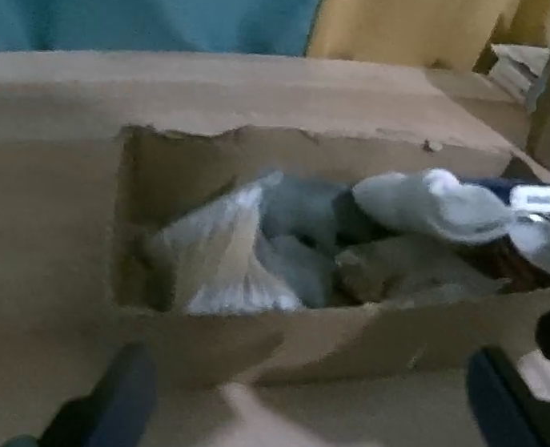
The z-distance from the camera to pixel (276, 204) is 0.268 metres.
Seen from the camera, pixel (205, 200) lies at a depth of 0.287 metres.
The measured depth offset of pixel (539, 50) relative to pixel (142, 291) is 0.310 metres.
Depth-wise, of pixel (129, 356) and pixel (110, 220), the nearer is pixel (129, 356).
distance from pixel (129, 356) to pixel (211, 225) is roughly 0.119 metres
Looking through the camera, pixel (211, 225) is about 0.222 metres away.
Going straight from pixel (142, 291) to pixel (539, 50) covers 0.584 metres.
